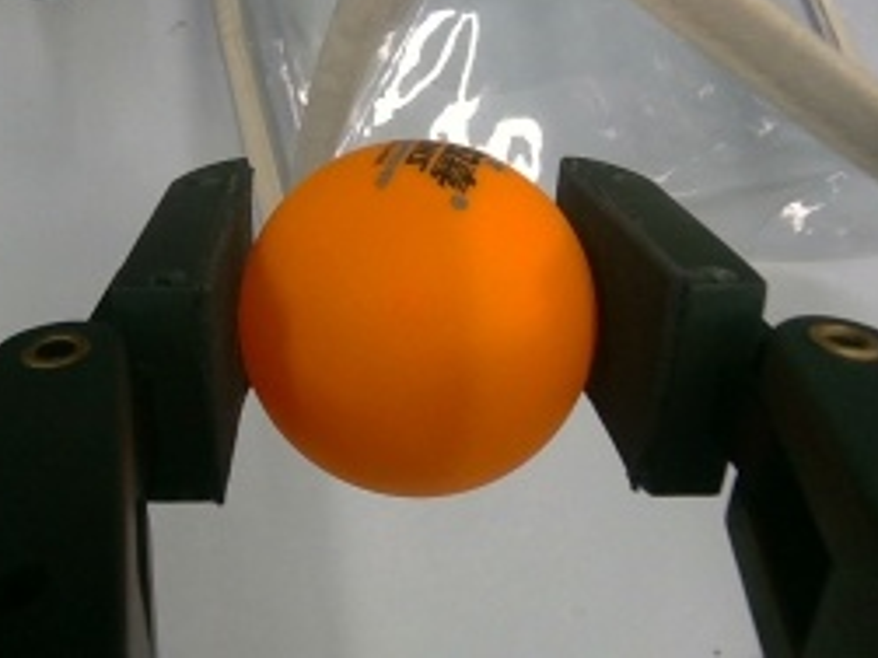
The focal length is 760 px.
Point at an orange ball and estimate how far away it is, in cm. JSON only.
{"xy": [421, 313], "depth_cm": 8.3}
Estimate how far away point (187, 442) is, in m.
0.08
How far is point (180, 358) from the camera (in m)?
0.08
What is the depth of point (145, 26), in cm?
32.4
